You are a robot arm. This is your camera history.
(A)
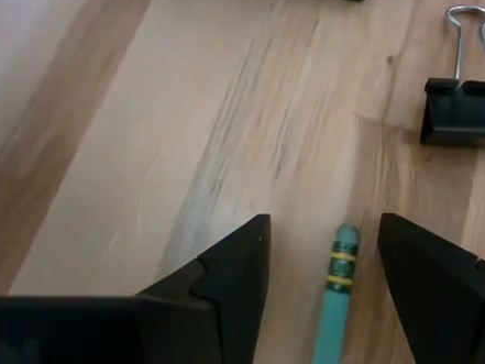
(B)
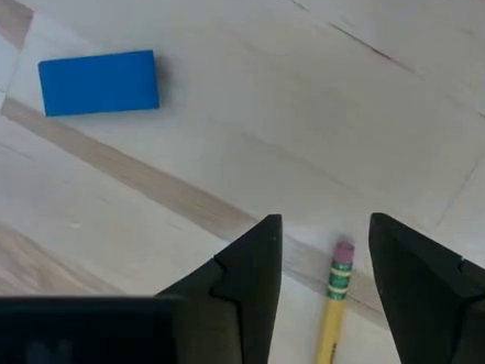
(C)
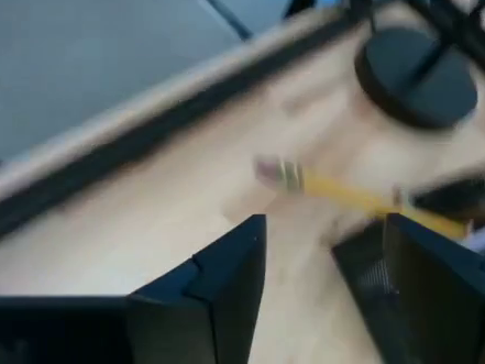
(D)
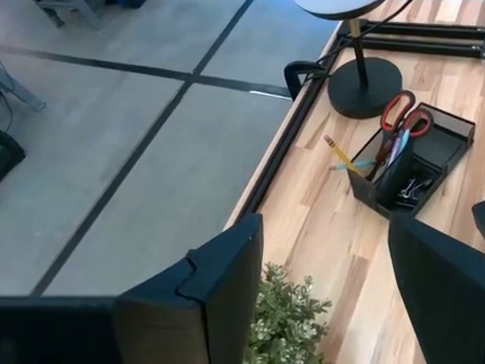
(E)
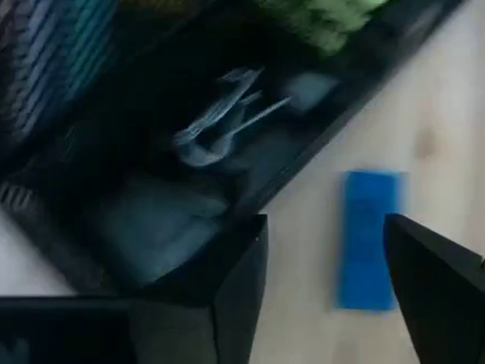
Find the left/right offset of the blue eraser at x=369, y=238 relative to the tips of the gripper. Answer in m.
0.016 metres to the right
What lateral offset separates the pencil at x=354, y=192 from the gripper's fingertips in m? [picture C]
0.042 metres to the right
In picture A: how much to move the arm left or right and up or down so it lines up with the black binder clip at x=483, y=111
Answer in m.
0.047 metres to the right and 0.035 metres up
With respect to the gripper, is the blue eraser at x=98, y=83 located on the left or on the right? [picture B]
left
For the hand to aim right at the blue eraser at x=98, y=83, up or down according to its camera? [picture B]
up
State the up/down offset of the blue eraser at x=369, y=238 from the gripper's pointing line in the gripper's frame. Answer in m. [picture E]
0.011 metres down
